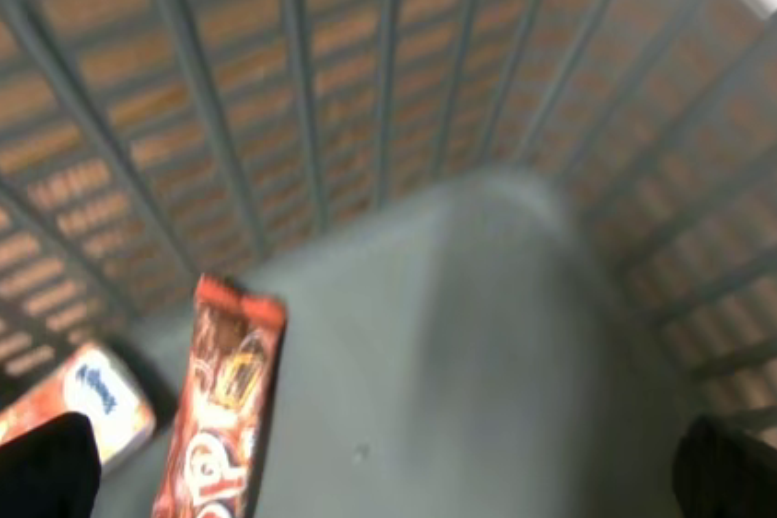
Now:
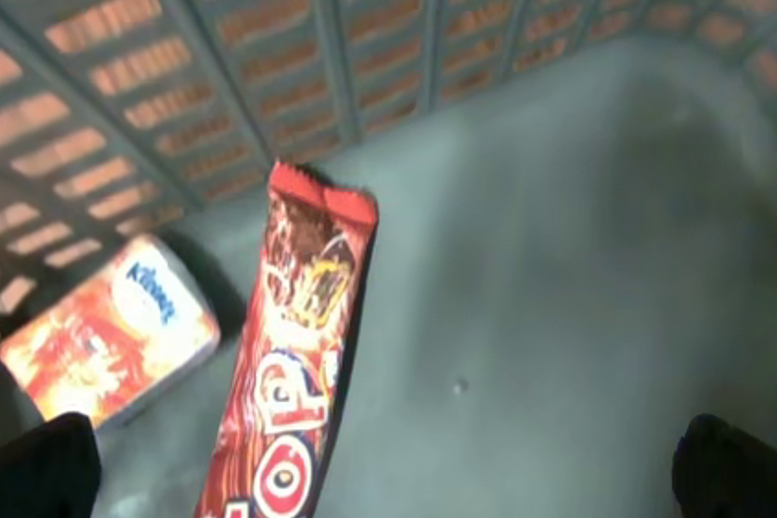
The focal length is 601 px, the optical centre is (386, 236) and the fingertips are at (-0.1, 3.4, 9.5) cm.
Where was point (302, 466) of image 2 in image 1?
out of view
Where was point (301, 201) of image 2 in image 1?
[222, 307]
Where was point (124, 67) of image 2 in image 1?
[82, 214]
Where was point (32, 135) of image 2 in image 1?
[9, 266]
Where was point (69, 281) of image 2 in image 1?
[23, 386]
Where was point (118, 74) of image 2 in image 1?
[78, 220]
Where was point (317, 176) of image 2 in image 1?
[235, 286]
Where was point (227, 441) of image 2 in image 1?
[160, 516]
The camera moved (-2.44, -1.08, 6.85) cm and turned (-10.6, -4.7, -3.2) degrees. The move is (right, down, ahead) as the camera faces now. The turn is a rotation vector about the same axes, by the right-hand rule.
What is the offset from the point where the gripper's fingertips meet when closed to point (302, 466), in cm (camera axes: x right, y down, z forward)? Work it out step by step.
Same point in image 1: out of view, so can't triangulate
Depth ~ 23.6 cm
Right of the camera = (x - centre x) * depth / focal length = (302 - 386) * 23.6 / 601 = -3.3 cm
Down from the camera = (y - centre y) * depth / focal length = (466 - 236) * 23.6 / 601 = 9.0 cm
Offset = (right, down, depth) - fingertips = (-3.3, 9.0, 23.6) - (-0.1, 3.4, 9.5) = (-3.2, 5.6, 14.1) cm
Between the fingers? no
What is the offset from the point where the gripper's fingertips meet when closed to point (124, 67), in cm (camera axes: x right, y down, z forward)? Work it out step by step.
Same point in image 1: (82, 214)
Lens distortion: small, but the parallax is too slight for a reliable depth
Depth ~ 15.8 cm
Right of the camera = (x - centre x) * depth / focal length = (124 - 386) * 15.8 / 601 = -6.9 cm
Down from the camera = (y - centre y) * depth / focal length = (67 - 236) * 15.8 / 601 = -4.4 cm
Offset = (right, down, depth) - fingertips = (-6.9, -4.4, 15.8) - (-0.1, 3.4, 9.5) = (-6.8, -7.8, 6.3) cm
Between the fingers? no
